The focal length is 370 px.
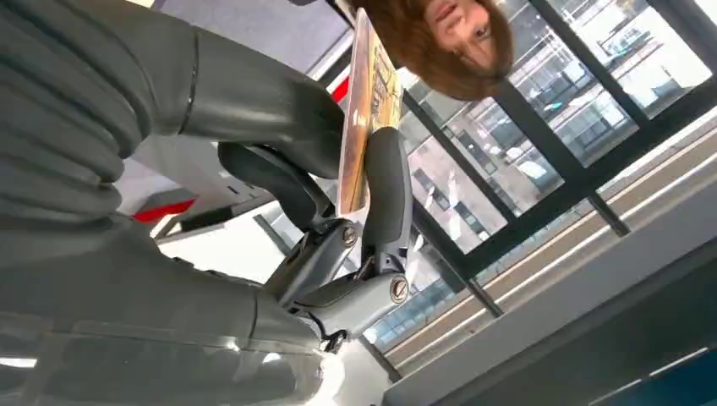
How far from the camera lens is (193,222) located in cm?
121.9

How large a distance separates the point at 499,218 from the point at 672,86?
1.60 metres

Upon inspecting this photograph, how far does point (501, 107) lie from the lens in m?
3.14

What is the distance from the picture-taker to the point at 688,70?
2681 millimetres

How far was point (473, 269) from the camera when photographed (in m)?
3.37

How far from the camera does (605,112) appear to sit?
2.90m

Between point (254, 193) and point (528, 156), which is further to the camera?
point (528, 156)

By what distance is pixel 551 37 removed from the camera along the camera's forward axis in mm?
2926

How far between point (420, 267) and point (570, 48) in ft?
7.46

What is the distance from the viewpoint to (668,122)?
8.947 feet

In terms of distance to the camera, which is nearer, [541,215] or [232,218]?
[232,218]

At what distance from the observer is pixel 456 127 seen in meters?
3.29

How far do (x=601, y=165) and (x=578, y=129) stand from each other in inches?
13.33

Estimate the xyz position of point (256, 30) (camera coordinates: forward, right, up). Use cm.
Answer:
(226.0, -63.6, 109.3)

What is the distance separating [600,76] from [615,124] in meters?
0.40

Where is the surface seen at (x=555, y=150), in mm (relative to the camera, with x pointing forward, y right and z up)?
(3055, 1646, 461)

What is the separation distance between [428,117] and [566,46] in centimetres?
121.3

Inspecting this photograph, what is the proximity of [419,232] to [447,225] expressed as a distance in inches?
10.67

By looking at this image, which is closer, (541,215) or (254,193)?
(254,193)

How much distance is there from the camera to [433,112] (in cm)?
333.7

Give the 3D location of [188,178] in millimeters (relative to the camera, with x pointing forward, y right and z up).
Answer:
(1246, -584, 92)
